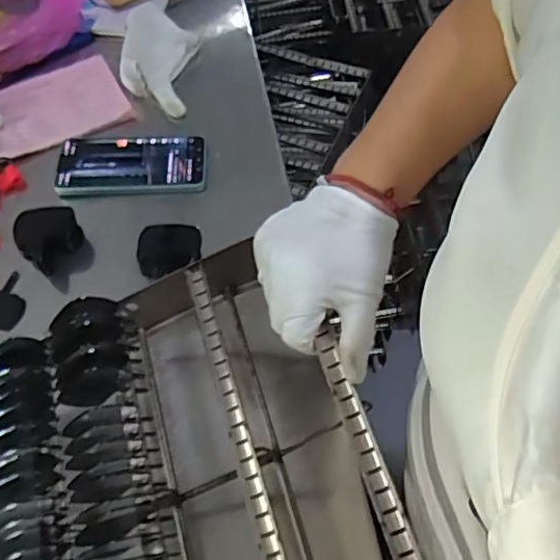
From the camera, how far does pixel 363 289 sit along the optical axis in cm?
40.7

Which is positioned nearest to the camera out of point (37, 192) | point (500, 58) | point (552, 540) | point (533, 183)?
point (552, 540)

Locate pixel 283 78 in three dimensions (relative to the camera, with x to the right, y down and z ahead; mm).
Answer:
(5, -307, 928)

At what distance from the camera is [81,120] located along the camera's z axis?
737 millimetres

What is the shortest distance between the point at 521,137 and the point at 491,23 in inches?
6.08

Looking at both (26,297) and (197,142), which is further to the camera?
(197,142)

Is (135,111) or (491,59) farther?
(135,111)

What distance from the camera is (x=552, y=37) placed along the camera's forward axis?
0.855 feet

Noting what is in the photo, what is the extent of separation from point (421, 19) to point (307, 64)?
1.758 ft

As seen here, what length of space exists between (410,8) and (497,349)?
1249 mm

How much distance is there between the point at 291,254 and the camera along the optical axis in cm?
40.5

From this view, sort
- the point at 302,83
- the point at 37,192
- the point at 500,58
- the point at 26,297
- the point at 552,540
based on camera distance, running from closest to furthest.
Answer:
the point at 552,540 < the point at 500,58 < the point at 26,297 < the point at 37,192 < the point at 302,83

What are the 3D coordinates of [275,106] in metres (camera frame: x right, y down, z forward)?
(-0.005, -0.250, 0.880)

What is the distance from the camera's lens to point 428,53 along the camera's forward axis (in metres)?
0.417

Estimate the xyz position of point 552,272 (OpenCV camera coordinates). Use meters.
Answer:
(0.105, -0.003, 0.236)

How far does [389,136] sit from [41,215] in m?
0.359

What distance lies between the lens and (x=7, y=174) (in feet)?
2.209

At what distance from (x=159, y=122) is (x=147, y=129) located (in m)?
0.018

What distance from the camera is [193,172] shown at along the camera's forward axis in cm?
66.4

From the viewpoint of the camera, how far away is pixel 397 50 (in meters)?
1.234

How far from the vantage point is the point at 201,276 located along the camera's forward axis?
0.486 metres

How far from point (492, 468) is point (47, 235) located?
0.478 m

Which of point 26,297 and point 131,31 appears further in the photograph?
point 131,31
